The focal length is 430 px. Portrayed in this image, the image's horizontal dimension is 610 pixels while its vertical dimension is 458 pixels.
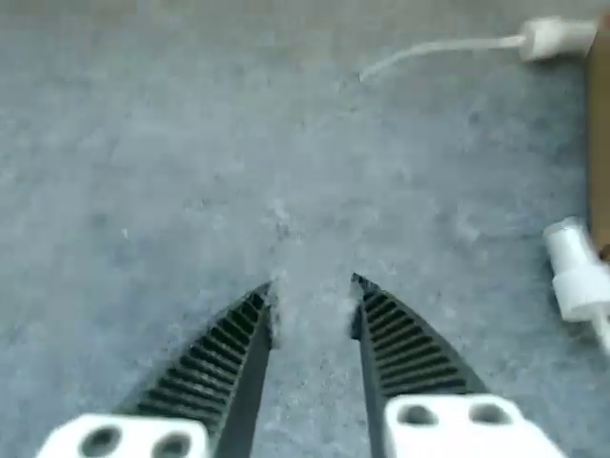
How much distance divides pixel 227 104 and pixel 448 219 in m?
0.16

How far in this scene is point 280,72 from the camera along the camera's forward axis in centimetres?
29.8

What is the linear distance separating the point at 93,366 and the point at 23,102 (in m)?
0.22

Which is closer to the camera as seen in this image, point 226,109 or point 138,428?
point 138,428

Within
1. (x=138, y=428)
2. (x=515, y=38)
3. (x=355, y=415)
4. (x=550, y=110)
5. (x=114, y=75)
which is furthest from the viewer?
(x=114, y=75)

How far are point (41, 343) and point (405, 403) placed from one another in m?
0.20

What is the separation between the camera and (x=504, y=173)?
0.761 feet

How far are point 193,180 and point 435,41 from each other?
189 mm

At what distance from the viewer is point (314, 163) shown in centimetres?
25.2

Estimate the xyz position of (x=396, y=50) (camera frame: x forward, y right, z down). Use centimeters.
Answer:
(29.6, 6.3, -12.1)

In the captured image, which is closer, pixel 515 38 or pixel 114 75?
pixel 515 38

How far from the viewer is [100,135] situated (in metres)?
0.29

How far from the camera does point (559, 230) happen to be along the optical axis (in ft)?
0.65

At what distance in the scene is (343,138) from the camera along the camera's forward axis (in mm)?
259

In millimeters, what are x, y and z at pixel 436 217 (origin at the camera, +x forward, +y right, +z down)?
(223, 68, -6)

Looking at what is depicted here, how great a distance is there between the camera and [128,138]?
0.28m

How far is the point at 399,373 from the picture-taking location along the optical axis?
93 mm

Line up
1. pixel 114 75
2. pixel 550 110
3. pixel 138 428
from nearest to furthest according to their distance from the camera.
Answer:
pixel 138 428, pixel 550 110, pixel 114 75

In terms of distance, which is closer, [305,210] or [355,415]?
[355,415]

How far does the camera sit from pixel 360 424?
177mm

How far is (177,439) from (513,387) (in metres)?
0.15

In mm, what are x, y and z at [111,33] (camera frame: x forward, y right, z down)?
(348, -155, -156)

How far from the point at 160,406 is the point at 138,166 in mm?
213
